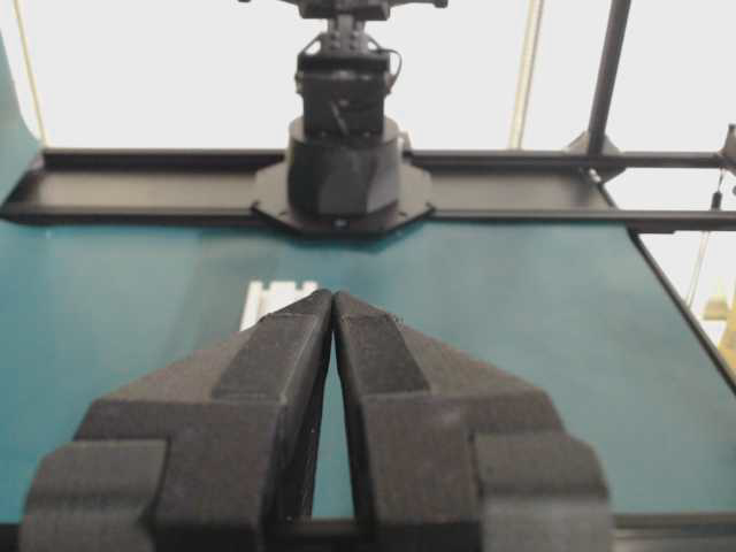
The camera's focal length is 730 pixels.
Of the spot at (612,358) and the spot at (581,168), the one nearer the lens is the spot at (612,358).
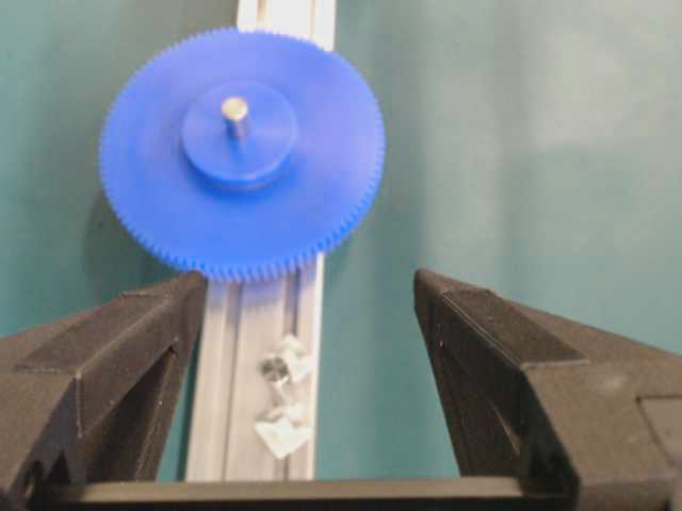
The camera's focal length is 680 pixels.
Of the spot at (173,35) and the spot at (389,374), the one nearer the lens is the spot at (389,374).
